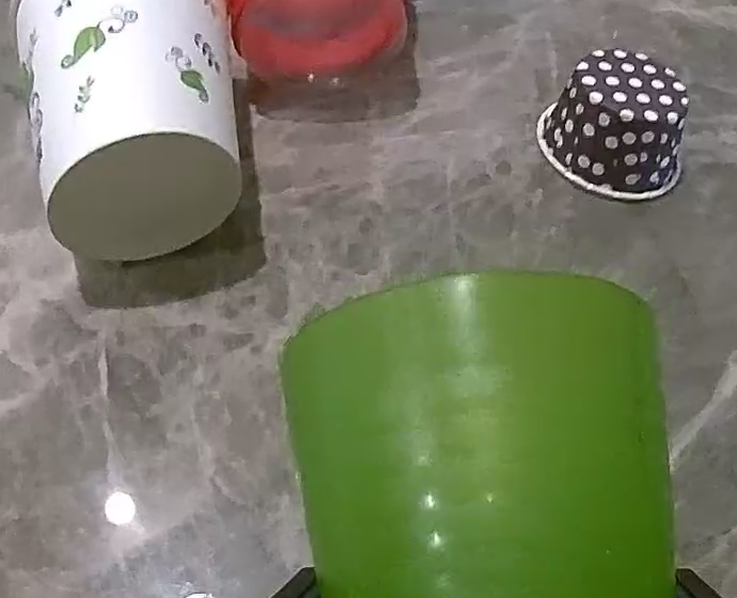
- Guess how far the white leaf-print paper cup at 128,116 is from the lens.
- Roughly 17.7 cm
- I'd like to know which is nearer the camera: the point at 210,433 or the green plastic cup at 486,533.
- The green plastic cup at 486,533
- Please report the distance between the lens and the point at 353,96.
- Roughly 26.1 cm
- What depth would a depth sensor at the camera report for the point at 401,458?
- Roughly 11.0 cm
